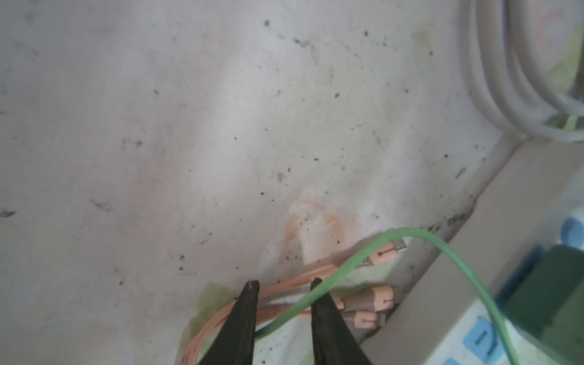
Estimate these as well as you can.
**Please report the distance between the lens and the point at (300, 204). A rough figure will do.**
10 cm

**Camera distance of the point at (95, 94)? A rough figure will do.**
7 cm

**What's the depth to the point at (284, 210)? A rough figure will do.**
10 cm

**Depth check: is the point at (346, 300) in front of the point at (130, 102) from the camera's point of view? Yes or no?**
No

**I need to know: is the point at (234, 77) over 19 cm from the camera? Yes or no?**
No

